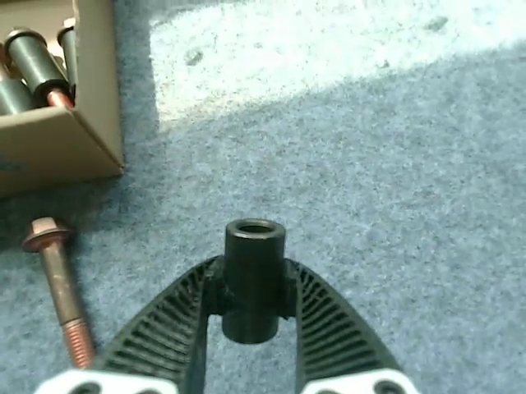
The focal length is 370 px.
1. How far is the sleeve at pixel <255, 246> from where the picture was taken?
10.5 cm or so.
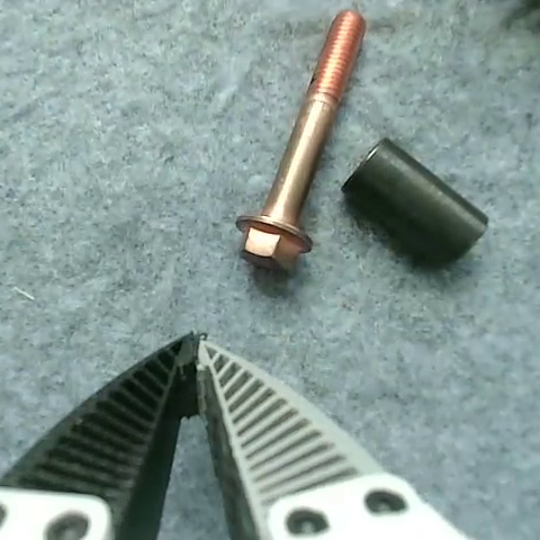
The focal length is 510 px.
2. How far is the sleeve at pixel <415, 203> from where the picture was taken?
12.7 cm or so.
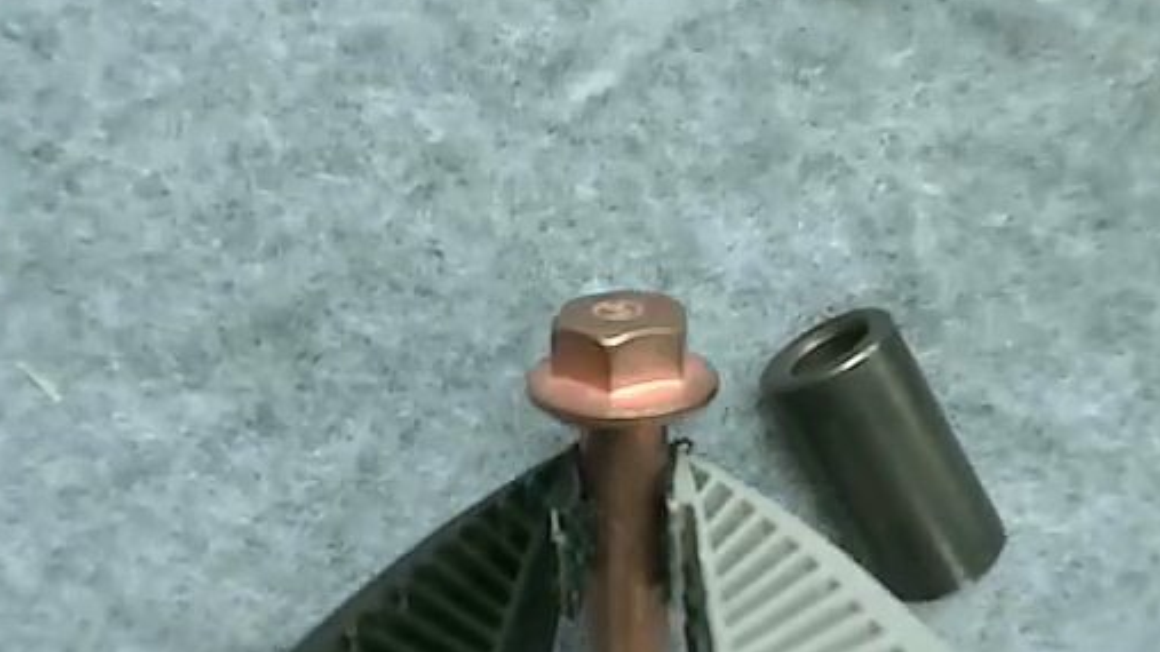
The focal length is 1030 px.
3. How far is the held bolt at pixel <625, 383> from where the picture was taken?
11.2 cm or so.
